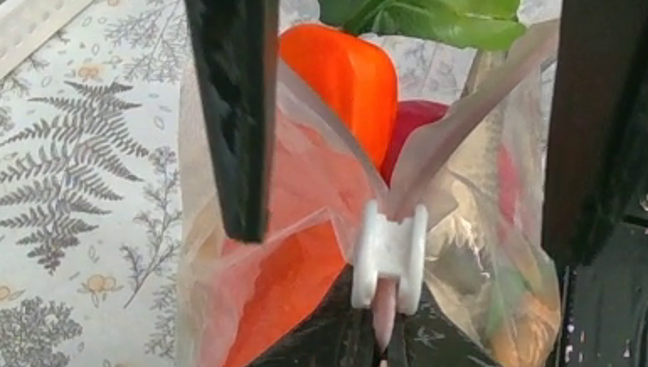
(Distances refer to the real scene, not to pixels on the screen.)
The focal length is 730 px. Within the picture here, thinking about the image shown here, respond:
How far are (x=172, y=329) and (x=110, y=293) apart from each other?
0.148 ft

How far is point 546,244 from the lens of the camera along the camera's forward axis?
0.344 ft

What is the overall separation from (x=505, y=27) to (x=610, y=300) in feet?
0.970

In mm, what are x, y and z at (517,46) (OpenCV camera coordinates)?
(57, -40, 208)

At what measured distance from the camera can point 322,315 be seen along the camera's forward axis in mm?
108

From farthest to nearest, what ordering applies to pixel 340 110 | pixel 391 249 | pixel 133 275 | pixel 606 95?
pixel 133 275
pixel 340 110
pixel 391 249
pixel 606 95

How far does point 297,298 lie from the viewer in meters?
0.165

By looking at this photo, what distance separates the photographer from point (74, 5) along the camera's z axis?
1.891 ft

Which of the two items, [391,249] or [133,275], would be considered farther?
[133,275]

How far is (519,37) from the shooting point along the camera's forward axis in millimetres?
215

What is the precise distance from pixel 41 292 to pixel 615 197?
0.415 metres

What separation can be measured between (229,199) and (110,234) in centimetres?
39.5

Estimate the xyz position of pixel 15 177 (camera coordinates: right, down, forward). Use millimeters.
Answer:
(-201, -4, 494)

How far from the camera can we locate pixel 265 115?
0.090 m

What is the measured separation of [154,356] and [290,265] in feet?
0.932

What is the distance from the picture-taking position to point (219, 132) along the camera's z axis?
9.0 centimetres

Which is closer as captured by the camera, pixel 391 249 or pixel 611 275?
pixel 391 249

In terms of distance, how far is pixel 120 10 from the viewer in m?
0.592

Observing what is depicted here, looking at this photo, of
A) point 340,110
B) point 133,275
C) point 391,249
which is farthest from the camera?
point 133,275

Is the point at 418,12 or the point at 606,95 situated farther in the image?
the point at 418,12

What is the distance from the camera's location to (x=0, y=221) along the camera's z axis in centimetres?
47.4

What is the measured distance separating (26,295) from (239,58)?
40.5 centimetres

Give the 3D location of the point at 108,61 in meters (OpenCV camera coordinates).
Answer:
(-0.160, -0.092, 0.559)
